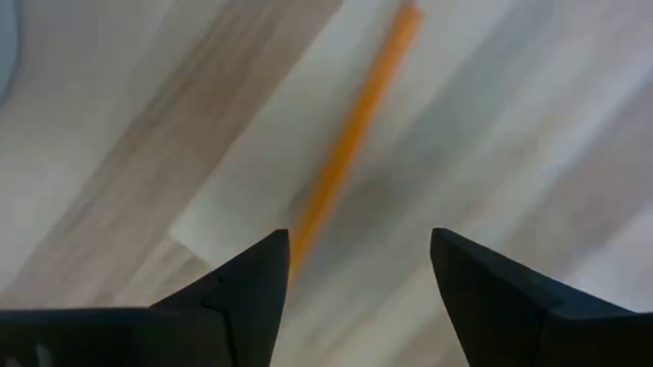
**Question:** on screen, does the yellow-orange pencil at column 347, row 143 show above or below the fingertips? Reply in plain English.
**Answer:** The yellow-orange pencil at column 347, row 143 appears above the fingertips in the frame.

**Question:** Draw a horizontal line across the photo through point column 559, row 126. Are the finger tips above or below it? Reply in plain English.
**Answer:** In the photo, the finger tips are below point column 559, row 126.

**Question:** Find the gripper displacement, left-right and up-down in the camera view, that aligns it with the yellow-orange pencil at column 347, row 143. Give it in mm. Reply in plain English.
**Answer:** 4 millimetres left and 29 millimetres up to line up with the yellow-orange pencil at column 347, row 143.

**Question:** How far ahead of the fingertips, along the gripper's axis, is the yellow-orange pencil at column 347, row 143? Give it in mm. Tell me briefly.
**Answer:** About 21 millimetres along the axis.

